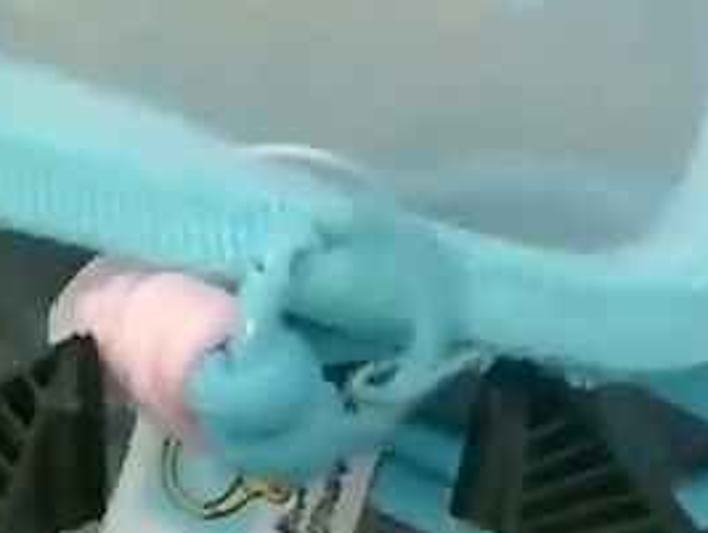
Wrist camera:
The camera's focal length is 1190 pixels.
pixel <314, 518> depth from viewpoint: 0.147 metres
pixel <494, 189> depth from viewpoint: 0.143 metres
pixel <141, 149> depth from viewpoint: 0.139 metres
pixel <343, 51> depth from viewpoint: 0.147 metres
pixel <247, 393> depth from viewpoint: 0.124 metres
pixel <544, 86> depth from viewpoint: 0.143 metres
